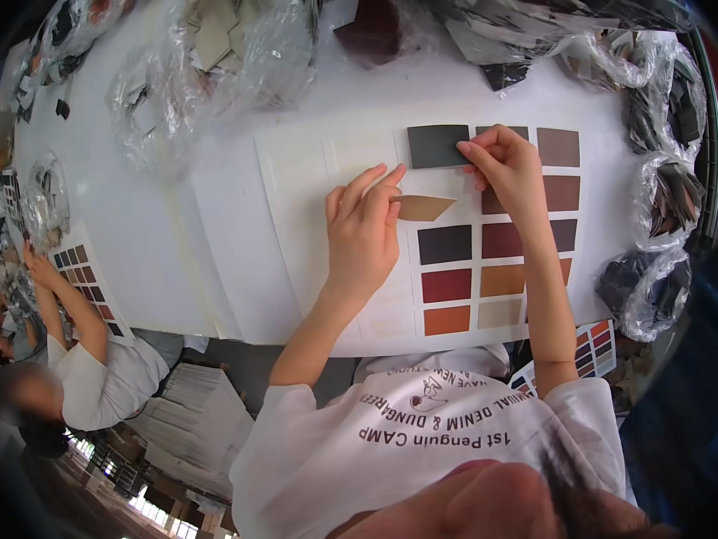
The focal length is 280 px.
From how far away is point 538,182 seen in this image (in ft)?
0.71

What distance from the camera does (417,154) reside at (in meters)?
0.28

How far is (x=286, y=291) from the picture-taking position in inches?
15.50

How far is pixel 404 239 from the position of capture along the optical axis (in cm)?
33.7

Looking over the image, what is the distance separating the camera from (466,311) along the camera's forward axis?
1.223ft

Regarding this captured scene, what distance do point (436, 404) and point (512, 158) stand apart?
0.898 ft

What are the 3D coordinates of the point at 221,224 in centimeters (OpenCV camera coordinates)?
(-19.8, -6.5, 35.8)

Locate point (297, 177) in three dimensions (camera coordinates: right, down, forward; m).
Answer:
(-0.075, -0.112, 0.315)

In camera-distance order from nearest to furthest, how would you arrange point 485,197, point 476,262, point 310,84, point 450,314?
point 310,84
point 485,197
point 476,262
point 450,314

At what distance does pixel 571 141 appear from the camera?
0.24 m

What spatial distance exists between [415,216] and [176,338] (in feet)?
3.09

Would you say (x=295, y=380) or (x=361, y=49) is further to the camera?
(x=295, y=380)

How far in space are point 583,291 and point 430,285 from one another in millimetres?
254

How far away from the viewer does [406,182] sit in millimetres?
300

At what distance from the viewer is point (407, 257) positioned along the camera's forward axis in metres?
0.35

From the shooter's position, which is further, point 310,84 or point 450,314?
point 450,314

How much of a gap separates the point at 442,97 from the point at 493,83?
6.5cm

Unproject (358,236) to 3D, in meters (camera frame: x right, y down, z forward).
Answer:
(-0.001, -0.029, 0.246)

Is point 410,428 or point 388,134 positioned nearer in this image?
point 410,428

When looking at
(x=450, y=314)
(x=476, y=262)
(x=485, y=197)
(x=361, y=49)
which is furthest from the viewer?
(x=450, y=314)

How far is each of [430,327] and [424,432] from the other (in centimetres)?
17.7

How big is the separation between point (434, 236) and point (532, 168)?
149 millimetres

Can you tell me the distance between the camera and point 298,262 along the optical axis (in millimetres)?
371
